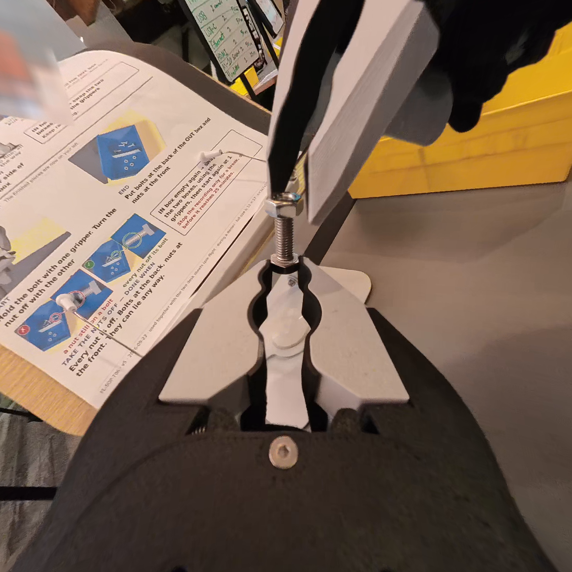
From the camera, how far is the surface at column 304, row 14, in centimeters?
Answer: 10.2 centimeters
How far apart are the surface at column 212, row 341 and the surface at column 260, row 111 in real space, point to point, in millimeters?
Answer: 280 millimeters
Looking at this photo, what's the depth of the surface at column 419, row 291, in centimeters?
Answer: 28.3 centimeters
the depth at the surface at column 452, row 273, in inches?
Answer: 10.8 inches
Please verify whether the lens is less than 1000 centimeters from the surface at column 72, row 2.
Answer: Yes
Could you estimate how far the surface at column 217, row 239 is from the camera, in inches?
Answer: 8.4 inches
